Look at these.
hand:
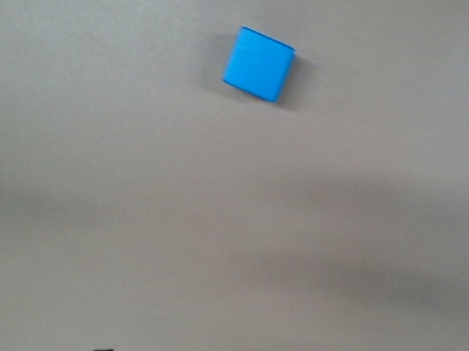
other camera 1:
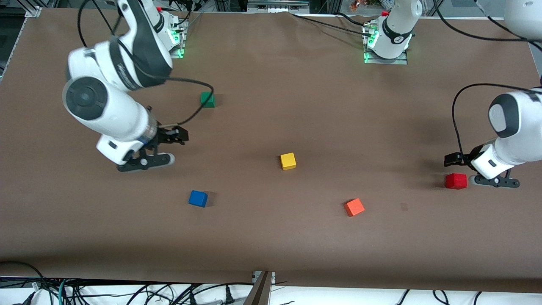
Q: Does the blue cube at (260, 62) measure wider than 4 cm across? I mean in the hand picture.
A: Yep.
